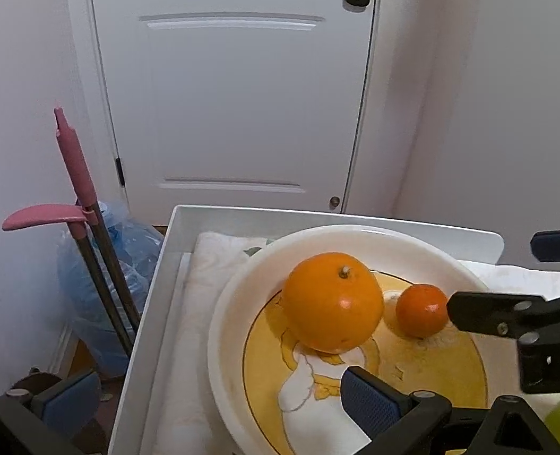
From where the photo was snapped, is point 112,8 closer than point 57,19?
No

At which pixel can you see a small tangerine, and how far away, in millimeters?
(422, 310), 236 millimeters

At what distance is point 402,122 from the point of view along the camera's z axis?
1.178 m

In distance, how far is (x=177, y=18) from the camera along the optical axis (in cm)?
95.3

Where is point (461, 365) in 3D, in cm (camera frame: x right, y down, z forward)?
(12.5, 8.7, 23.6)

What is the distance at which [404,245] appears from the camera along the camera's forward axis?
11.08 inches

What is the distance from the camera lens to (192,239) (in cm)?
28.7

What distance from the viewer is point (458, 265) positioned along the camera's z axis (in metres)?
0.267

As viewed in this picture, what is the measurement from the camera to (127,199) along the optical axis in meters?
1.350

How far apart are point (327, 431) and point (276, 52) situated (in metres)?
1.035

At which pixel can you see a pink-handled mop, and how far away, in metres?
(77, 180), 0.365 metres

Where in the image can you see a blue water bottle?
(80,297)

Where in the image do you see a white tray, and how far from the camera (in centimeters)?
[152, 318], 20.8 centimeters

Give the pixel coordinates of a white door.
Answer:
(237, 74)

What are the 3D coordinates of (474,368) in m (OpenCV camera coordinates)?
(0.135, 0.089, 0.233)

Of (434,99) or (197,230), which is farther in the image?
(434,99)

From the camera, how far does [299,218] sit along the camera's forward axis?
28.6cm

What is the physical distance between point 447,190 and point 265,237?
84.7cm

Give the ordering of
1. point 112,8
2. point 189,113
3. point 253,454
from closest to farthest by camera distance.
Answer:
point 253,454
point 112,8
point 189,113

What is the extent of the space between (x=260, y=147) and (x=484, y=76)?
0.715m

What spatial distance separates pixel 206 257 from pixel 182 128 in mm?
993

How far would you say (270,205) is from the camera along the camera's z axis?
1393 millimetres
